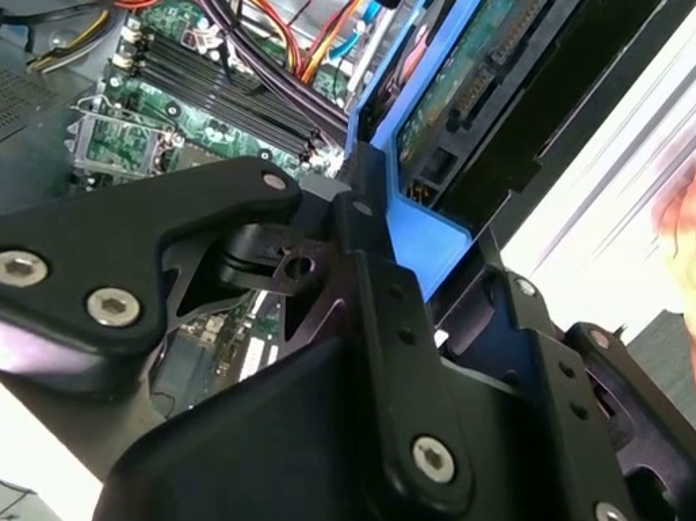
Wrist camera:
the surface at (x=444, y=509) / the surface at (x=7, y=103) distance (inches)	14
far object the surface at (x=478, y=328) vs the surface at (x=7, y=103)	surface at (x=7, y=103)
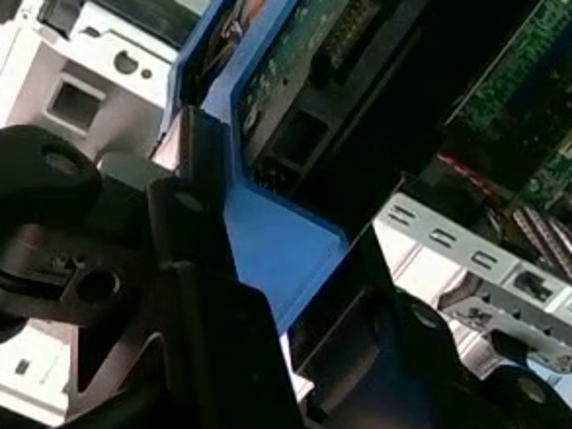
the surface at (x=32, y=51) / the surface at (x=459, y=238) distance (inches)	11
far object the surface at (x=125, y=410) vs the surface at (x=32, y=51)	surface at (x=32, y=51)
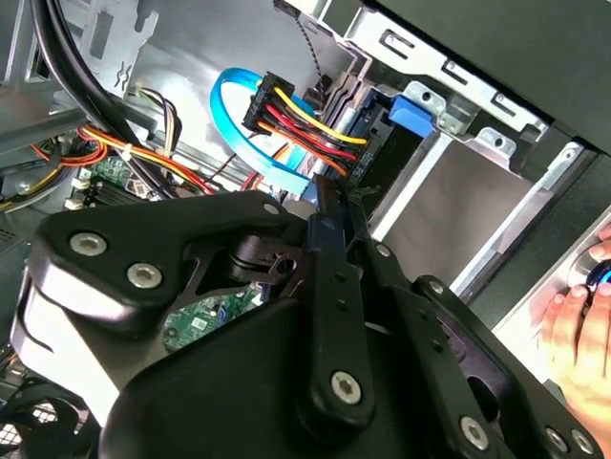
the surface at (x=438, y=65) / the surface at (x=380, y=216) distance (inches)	3
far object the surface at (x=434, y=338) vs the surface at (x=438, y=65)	surface at (x=438, y=65)
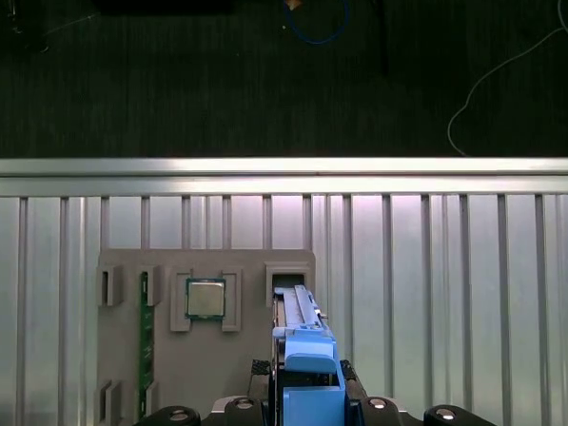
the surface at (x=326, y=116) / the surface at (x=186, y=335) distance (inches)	38
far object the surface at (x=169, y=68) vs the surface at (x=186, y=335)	surface at (x=169, y=68)
